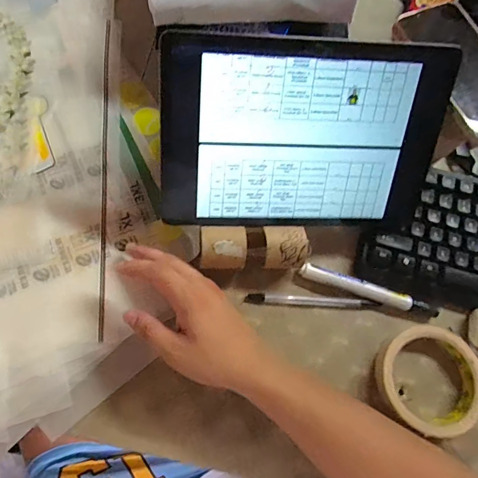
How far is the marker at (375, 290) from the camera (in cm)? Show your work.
Opposite edges: (299, 268), (437, 314)
Actual size across the view ≈ 14.7 cm
Size in the image = √((437 − 299)² + (314 − 268)²) = 145 px
Focal length ≈ 370 px
Distance = focal length × actual size / size in the image = 370 × 14.7 / 145 = 37.5 cm
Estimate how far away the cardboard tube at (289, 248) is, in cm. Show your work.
Opposite edges: (265, 248), (310, 248)
Actual size across the view ≈ 4.4 cm
Size in the image = 310 − 265 = 45 px
Distance = focal length × actual size / size in the image = 370 × 4.4 / 45 = 36.2 cm
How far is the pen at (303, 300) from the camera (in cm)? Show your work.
Opposite edges: (244, 298), (378, 305)
Actual size across the view ≈ 13.6 cm
Size in the image = √((378 − 244)² + (305 − 298)²) = 134 px
Distance = focal length × actual size / size in the image = 370 × 13.6 / 134 = 37.6 cm
